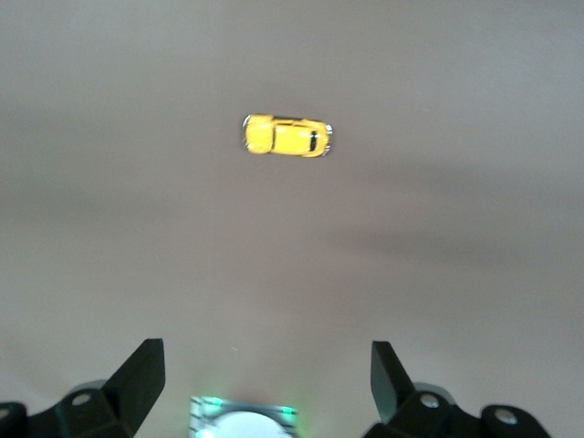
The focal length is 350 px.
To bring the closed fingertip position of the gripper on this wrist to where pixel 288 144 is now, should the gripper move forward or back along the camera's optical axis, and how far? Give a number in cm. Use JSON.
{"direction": "forward", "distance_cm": 27.4}

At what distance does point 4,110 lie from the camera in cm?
46.0

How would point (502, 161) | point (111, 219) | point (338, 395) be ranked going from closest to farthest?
1. point (502, 161)
2. point (111, 219)
3. point (338, 395)

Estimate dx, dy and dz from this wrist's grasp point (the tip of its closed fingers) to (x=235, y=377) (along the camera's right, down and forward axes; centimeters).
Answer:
(-9.4, 22.2, 46.8)

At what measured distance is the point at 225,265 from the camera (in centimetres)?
54.3

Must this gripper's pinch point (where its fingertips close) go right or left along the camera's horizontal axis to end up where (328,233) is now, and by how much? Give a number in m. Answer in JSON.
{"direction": "right", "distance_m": 0.060}

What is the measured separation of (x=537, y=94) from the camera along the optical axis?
1.449ft

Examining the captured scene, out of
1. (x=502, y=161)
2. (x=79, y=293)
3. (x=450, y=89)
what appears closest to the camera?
(x=450, y=89)

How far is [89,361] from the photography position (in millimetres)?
624

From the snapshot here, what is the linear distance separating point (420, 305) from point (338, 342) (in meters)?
0.15

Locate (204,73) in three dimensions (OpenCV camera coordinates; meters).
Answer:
(-0.112, -0.184, 0.440)

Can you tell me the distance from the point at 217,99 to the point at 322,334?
40.0 cm

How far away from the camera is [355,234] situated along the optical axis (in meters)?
0.52

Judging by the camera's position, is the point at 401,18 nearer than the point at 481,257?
Yes

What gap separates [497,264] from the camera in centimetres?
53.4

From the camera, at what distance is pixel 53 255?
0.54m

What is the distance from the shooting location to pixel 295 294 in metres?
0.56

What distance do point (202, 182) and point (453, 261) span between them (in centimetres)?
38.9

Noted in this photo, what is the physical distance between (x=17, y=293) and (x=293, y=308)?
45.0 centimetres

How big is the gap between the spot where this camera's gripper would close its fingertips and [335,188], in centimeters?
35.3

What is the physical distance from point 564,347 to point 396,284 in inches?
12.64

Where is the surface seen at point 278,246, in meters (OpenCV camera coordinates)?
(-0.023, 0.039, 0.529)

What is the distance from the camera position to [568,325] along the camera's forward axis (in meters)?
0.57

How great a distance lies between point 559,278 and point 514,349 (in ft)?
0.47

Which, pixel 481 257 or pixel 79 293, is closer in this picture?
pixel 481 257

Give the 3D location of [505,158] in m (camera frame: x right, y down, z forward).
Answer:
(0.286, -0.084, 0.473)

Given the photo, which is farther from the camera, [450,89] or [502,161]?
[502,161]
